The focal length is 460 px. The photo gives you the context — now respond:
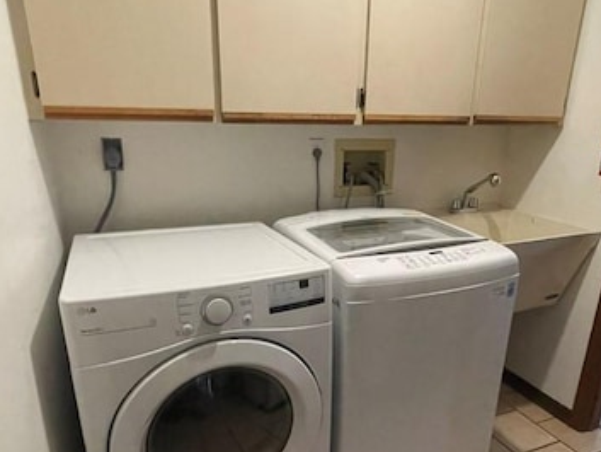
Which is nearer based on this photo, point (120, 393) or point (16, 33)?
point (120, 393)

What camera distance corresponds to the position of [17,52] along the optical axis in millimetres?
1202

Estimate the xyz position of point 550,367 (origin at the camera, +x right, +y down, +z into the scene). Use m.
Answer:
(1.16, 0.66, 2.04)

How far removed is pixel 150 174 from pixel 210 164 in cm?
21

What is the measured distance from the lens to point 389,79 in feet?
5.09

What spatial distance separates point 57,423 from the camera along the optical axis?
109 cm

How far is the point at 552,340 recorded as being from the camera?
79.7 inches

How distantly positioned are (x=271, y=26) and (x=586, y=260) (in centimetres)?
151

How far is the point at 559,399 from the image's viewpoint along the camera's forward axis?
2001 millimetres

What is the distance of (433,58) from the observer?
1.60 m

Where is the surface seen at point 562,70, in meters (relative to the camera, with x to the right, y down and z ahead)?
(1.03, -0.59, 1.85)

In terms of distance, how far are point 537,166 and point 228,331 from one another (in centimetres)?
166

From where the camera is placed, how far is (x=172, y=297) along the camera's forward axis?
1012mm

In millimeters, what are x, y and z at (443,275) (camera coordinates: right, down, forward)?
(401, 143, 1264)

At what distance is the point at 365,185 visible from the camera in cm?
199

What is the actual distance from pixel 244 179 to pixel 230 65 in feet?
1.62

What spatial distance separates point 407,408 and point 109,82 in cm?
125

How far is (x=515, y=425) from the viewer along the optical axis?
1959mm

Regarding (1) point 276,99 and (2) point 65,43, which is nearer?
(2) point 65,43

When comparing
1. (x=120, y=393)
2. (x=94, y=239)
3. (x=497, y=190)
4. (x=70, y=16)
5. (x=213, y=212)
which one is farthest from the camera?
(x=497, y=190)

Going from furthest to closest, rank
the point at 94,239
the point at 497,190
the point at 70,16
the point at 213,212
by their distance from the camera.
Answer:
the point at 497,190 → the point at 213,212 → the point at 94,239 → the point at 70,16

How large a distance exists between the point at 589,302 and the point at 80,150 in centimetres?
201

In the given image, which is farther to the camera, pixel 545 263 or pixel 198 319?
pixel 545 263
